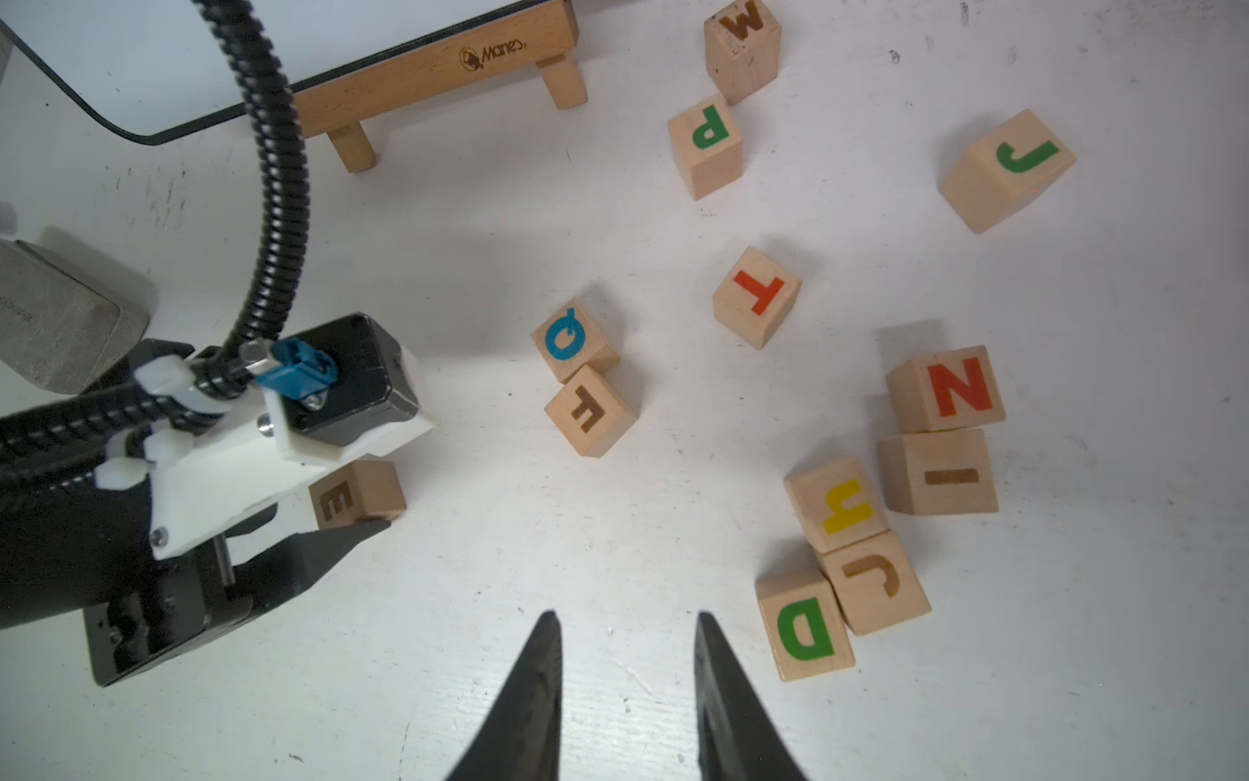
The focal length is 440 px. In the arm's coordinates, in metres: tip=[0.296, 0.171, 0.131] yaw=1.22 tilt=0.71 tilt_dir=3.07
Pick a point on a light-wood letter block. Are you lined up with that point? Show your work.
Light-wood letter block: at (934, 467)
Going straight down, the gripper lands at: (688, 556)
Gap right in the picture ≈ 0.100 m
Gap up in the picture ≈ 0.039 m
Picture right, in the arm's axes = (cos(yaw), sin(yaw)) = (cos(1.22), sin(1.22)) = (0.344, 0.939)
Picture up, in the arm's axes = (-sin(yaw), cos(yaw)) = (-0.939, 0.344)
Move = gap right × picture right + gap up × picture up = 0.100 × (0.344, 0.939) + 0.039 × (-0.939, 0.344) = (-0.002, 0.107) m
New position = tip + move = (0.296, 0.171) + (-0.002, 0.107) = (0.294, 0.278) m
Length of the move = √((-0.002)² + 0.107²) = 0.107 m
Lined up (within 0.02 m)? 0.107 ≥ 0.02, so no
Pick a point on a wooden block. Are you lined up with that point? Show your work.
Wooden block: at (1017, 161)
Going straight down, the gripper lands at: (688, 556)
Gap right in the picture ≈ 0.143 m
Gap up in the picture ≈ 0.158 m
Picture right, in the arm's axes = (cos(yaw), sin(yaw)) = (cos(1.22), sin(1.22)) = (0.344, 0.939)
Picture up, in the arm's axes = (-sin(yaw), cos(yaw)) = (-0.939, 0.344)
Move = gap right × picture right + gap up × picture up = 0.143 × (0.344, 0.939) + 0.158 × (-0.939, 0.344) = (-0.099, 0.189) m
New position = tip + move = (0.296, 0.171) + (-0.099, 0.189) = (0.197, 0.360) m
Length of the move = √((-0.099)² + 0.189²) = 0.213 m
Lined up (within 0.02 m)? 0.213 ≥ 0.02, so no
